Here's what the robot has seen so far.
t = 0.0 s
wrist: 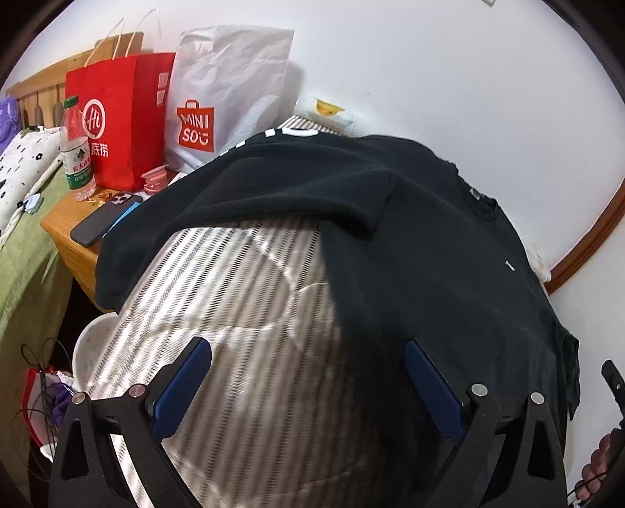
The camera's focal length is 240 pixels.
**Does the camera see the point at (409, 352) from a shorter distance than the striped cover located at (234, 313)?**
yes

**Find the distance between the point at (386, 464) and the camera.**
103 millimeters.

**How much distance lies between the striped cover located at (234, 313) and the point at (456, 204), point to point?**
It comes to 402 millimeters.

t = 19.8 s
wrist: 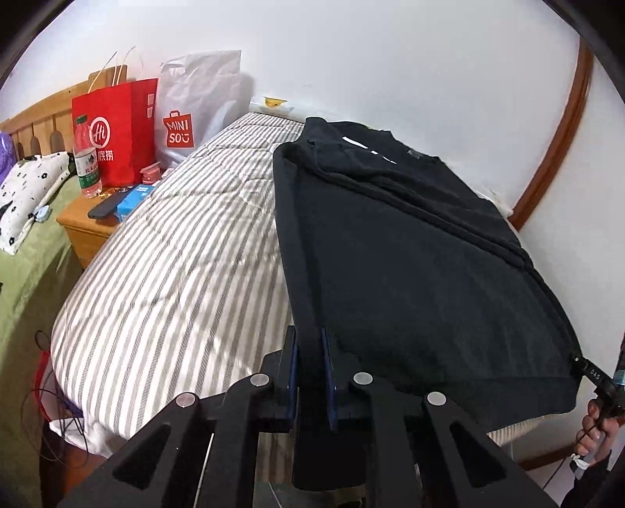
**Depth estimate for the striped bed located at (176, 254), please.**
Depth: 169 millimeters.

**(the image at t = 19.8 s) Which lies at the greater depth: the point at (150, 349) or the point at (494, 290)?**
The point at (494, 290) lies farther out.

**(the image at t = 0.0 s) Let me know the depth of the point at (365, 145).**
About 316 millimeters from the camera.

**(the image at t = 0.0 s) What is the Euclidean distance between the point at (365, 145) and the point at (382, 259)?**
They're about 211 millimeters apart.

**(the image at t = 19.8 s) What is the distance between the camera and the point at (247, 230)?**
Approximately 209 millimeters.

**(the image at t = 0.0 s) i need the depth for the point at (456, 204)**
It's about 357 millimeters away.

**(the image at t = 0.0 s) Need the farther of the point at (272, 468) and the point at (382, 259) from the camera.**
The point at (382, 259) is the farther one.

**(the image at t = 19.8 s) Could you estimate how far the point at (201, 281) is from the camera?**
Its depth is about 161 millimeters.

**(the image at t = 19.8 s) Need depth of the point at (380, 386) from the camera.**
It's roughly 67 millimeters from the lens.

